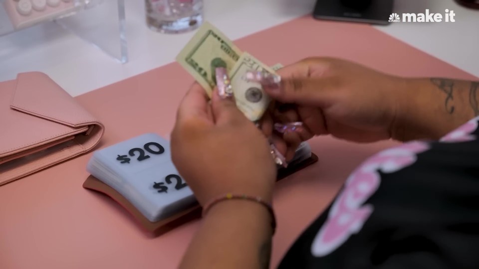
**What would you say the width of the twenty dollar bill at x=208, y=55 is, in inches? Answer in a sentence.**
The twenty dollar bill at x=208, y=55 has a width of 2.5 in.

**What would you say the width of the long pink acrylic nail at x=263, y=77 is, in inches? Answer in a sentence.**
The long pink acrylic nail at x=263, y=77 has a width of 0.6 in.

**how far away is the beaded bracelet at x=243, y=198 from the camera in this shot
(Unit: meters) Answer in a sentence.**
In camera coordinates, the beaded bracelet at x=243, y=198 has a depth of 0.808 m.

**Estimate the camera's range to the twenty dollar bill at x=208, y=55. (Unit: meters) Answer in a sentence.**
The twenty dollar bill at x=208, y=55 appears at a camera distance of 0.956 m.

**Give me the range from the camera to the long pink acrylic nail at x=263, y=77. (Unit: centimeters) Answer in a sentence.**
The long pink acrylic nail at x=263, y=77 sits 94.0 cm from the camera.

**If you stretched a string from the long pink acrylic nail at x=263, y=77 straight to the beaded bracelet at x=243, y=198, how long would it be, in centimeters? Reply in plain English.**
Straight-line distance, the long pink acrylic nail at x=263, y=77 to the beaded bracelet at x=243, y=198: 18.6 cm.

